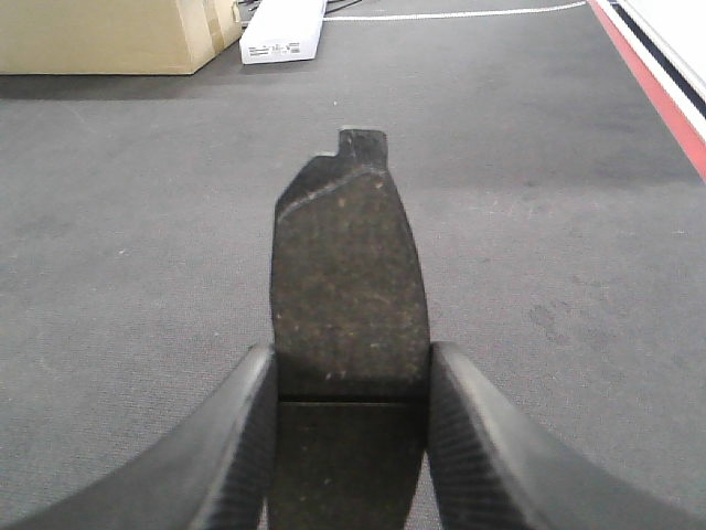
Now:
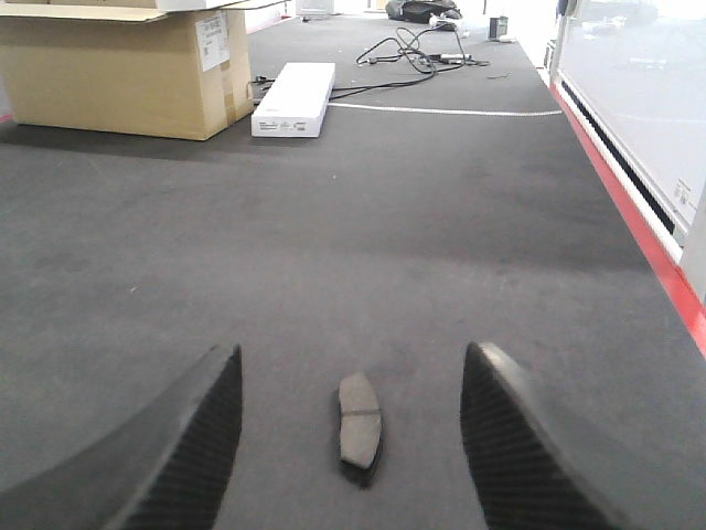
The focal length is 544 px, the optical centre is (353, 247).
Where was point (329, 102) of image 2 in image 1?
[325, 16]
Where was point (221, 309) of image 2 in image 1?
[218, 268]
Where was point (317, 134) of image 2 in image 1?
[313, 54]
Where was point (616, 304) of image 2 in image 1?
[663, 224]
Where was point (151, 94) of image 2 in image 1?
[126, 27]
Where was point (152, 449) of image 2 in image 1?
on the gripper
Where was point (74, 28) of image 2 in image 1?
out of view
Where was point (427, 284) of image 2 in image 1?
[445, 219]
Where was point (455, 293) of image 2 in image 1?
[477, 227]
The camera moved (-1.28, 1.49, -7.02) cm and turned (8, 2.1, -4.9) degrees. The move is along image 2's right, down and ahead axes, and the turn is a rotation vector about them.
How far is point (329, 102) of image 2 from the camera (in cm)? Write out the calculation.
In image 1: (325, 16)
Lens distortion: small
Corrected for the turn = (325, 16) rotated by (-8, -2.1, 4.9) degrees = (323, 98)
Parallax in x = 323 − 329 = -6 px, too small to triangulate
Depth ≈ 140.0 cm
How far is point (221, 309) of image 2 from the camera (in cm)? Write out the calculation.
In image 1: (218, 268)
Lens distortion: small
Corrected for the turn = (218, 268) rotated by (-8, -2.1, 4.9) degrees = (190, 333)
Parallax in x = 190 − 221 = -31 px
Pixels from centre = 190 − 353 = -163 px
Depth = (focal length × move right − pixels from centre × move ahead) ÷ parallax = (544 × (-1.28) − (-163) × (-7.02)) ÷ (-31) = (-696.32 − 1144.26) ÷ (-31) = -1840.58 ÷ (-31) = 59.4 cm
